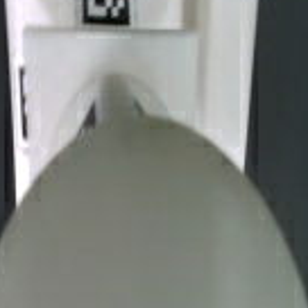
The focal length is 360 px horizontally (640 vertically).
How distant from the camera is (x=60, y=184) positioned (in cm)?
6.4

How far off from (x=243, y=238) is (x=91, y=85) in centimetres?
6.3

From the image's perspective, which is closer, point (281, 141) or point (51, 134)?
point (51, 134)

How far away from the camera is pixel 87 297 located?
0.061m

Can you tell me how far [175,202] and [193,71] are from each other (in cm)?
5.8

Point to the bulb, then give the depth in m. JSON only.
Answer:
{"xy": [132, 256], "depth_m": 0.063}

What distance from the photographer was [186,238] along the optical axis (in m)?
0.064

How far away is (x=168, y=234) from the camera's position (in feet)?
0.209

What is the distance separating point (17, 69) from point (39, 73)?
0.051 meters

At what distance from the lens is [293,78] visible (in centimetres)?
19.6

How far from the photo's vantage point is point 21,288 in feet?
0.199

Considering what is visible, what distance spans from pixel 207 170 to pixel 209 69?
88 millimetres

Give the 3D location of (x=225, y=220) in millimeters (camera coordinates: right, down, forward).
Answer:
(13, 7, 65)

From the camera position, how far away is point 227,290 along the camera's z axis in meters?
0.062

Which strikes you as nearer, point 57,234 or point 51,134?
point 57,234

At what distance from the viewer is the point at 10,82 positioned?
168 millimetres

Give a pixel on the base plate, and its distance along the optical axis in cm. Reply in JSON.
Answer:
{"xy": [105, 30], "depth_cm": 11.2}

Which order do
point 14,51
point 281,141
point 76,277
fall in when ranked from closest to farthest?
point 76,277, point 14,51, point 281,141

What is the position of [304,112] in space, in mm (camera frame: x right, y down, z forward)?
(82, -13, 201)
